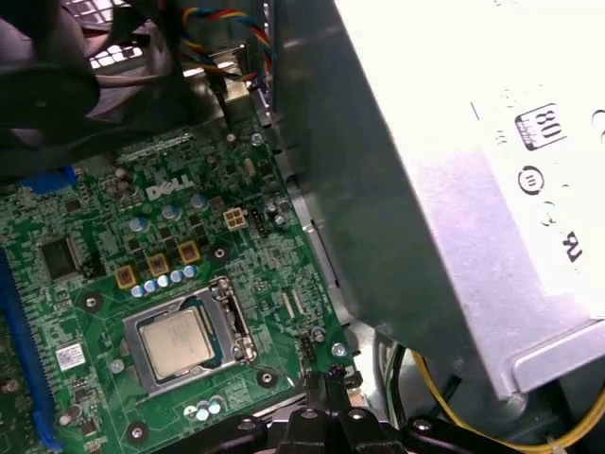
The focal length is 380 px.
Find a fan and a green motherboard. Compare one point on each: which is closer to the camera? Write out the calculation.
Fan: at (63, 111), depth ≈ 12.8 cm
Green motherboard: at (168, 283), depth ≈ 20.6 cm
Compare the depths: 12.8 < 20.6
Closer to the camera: fan
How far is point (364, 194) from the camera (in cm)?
11.6
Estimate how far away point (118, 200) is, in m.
0.213
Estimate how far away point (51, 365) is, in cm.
20.1
